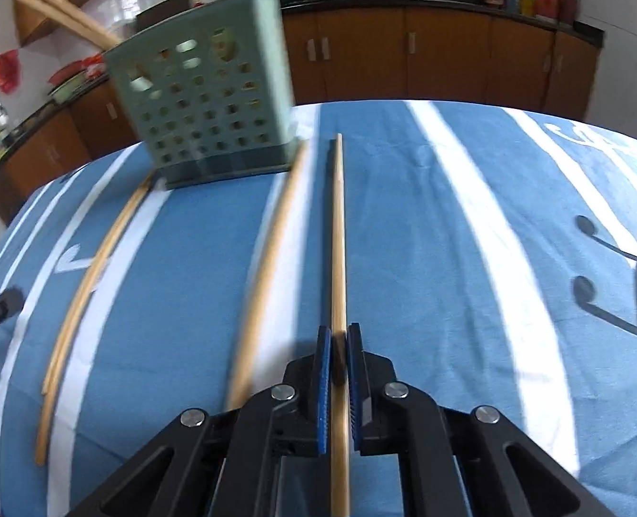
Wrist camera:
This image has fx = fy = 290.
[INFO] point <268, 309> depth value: 5.8 inches
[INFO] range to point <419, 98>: 47.5 inches
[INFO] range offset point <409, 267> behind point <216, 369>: 0.9 inches
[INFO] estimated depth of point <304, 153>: 9.6 inches
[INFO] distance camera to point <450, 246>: 6.2 inches
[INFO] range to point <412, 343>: 4.9 inches
